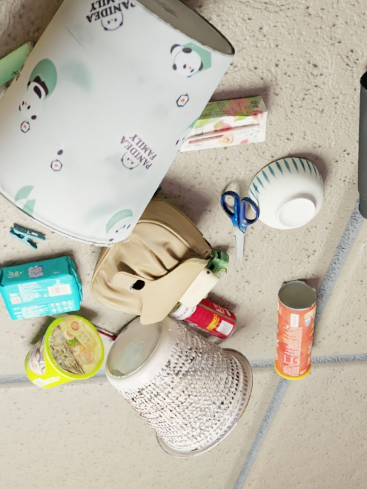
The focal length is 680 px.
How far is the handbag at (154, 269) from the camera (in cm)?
104.2
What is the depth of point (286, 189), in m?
1.003
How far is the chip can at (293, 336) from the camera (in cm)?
127.2
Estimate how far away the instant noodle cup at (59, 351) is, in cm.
117.2
